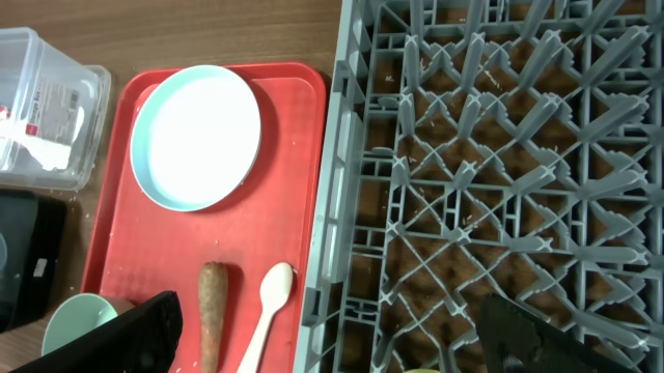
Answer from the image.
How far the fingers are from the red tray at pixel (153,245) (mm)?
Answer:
That's about 392 mm.
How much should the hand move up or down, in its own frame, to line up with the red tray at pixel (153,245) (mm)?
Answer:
The gripper should go 170 mm down.
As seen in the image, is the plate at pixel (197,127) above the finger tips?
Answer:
Yes.
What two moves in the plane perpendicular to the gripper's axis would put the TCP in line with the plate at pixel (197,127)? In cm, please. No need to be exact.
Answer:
It's 17 cm left and 4 cm down in the gripper's frame.
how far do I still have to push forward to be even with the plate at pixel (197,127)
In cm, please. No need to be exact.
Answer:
35 cm.
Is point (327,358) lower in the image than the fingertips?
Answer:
Yes.
